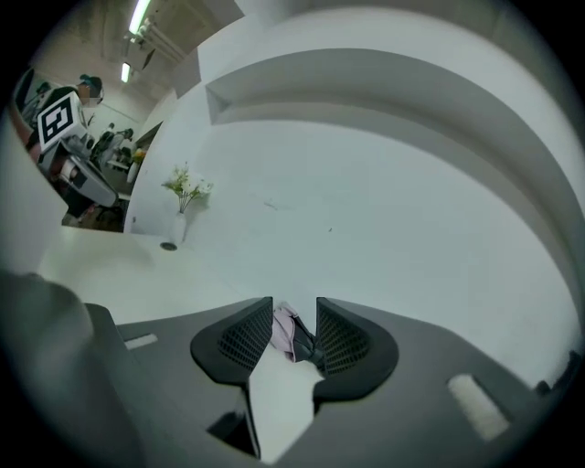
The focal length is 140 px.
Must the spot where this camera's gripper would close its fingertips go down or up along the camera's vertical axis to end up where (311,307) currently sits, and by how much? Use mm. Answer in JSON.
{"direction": "down", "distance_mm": 127}

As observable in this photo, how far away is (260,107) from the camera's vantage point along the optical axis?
1.434 ft

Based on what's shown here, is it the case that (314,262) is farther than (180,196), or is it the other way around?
(180,196)

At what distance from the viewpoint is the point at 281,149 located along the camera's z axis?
0.38m

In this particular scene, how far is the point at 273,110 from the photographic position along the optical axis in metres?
0.41

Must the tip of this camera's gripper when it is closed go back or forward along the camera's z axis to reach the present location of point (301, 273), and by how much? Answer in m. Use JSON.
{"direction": "forward", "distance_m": 0.213}

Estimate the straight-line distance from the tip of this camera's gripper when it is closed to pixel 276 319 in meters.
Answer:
0.21

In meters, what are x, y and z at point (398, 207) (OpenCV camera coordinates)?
(0.227, -0.054, 0.257)

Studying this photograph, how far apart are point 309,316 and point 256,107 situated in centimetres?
75.8

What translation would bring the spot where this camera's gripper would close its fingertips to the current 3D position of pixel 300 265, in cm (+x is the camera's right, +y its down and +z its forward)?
(2.3, 2.8, 21.6)

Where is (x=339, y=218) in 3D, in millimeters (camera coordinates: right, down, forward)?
(104, -31, 302)

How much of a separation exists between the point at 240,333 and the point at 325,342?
0.225ft

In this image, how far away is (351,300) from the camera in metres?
0.27

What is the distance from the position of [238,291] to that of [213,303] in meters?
0.09

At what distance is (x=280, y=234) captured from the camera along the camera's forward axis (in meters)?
0.35

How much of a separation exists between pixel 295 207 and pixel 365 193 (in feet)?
0.55

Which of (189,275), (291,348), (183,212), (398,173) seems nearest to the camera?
(291,348)

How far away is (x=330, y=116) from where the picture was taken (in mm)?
332

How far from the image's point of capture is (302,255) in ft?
1.06

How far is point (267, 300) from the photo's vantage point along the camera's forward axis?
0.10 m

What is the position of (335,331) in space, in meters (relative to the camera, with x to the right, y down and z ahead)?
(0.029, 0.069, 0.081)

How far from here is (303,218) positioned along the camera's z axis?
1.091ft

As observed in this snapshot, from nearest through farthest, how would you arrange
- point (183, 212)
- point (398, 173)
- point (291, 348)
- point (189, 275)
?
point (291, 348) < point (398, 173) < point (189, 275) < point (183, 212)

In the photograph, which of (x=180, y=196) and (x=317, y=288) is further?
(x=180, y=196)

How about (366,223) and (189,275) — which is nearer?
(366,223)

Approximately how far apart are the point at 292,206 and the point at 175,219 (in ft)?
1.50

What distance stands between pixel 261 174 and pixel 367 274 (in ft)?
1.27
